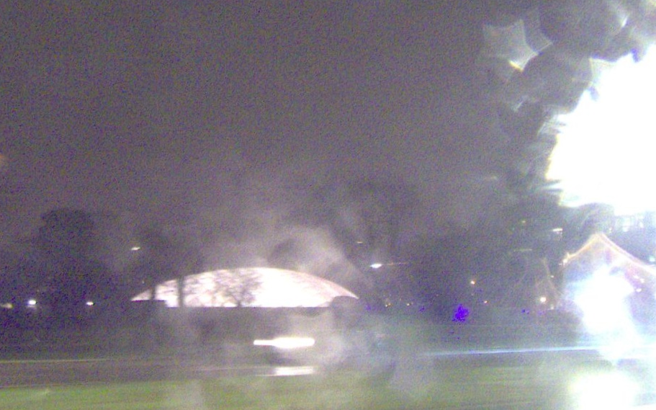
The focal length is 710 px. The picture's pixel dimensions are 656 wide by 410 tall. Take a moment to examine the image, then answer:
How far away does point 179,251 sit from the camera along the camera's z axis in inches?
939

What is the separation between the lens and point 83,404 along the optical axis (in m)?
7.96

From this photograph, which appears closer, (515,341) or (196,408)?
(196,408)

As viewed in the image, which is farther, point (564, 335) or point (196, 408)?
point (564, 335)

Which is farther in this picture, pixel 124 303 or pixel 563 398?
pixel 124 303

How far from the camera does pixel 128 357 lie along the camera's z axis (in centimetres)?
2070

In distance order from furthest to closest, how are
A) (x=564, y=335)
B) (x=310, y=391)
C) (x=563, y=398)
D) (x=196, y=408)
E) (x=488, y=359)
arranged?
1. (x=564, y=335)
2. (x=488, y=359)
3. (x=563, y=398)
4. (x=310, y=391)
5. (x=196, y=408)

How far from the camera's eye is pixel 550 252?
117ft

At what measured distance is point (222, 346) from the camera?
27032 millimetres

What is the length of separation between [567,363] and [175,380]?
8.92 meters

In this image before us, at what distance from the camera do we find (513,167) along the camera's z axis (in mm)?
35198

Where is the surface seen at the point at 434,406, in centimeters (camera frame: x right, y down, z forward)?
(136, 246, 898)

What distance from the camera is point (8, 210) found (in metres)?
19.5

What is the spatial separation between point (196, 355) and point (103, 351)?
3.87m

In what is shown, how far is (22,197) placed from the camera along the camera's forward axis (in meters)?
19.7

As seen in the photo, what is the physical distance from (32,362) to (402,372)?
11617 millimetres

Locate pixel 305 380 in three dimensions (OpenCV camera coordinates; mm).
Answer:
(-346, 2652, 10960)

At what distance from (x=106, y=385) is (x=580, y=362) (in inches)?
424

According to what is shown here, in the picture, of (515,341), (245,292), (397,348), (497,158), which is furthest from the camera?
(245,292)

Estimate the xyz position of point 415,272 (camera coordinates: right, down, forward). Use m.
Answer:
(3.53, 2.69, 29.31)

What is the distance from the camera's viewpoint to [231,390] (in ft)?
31.5

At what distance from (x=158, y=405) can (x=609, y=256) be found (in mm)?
32697

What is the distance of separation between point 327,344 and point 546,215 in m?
17.6
